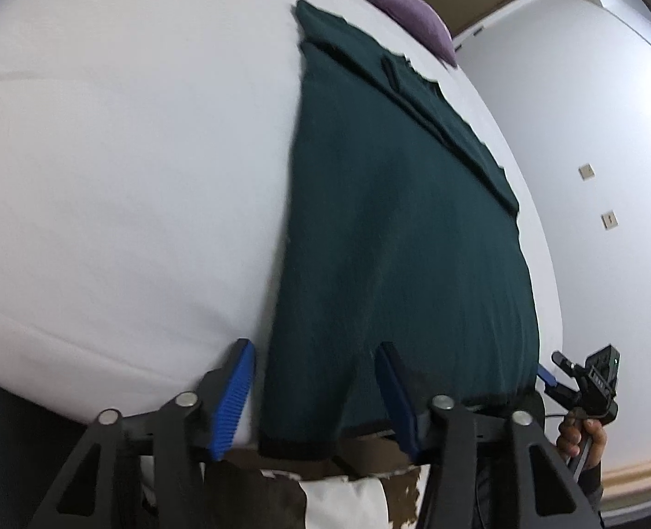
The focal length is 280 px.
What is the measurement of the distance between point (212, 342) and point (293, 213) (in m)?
0.08

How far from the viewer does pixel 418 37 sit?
2.391ft

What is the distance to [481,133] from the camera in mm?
607

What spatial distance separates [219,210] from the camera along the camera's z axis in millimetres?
130

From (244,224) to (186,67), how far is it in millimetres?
126

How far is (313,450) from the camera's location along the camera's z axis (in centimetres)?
11.2

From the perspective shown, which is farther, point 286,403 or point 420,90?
point 420,90

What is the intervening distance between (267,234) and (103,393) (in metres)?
0.11

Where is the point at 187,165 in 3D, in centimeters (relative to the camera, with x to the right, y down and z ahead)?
(-6.9, -5.1, 12.6)

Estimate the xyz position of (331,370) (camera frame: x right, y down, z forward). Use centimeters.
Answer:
(0.3, 5.1, 13.0)

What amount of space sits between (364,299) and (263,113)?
0.14 metres

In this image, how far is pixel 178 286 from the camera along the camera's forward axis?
0.11 meters

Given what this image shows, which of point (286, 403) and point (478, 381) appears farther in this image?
point (478, 381)

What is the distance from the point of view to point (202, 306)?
112 mm

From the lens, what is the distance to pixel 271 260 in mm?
141

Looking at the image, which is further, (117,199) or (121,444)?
(117,199)

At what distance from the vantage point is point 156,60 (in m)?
0.13
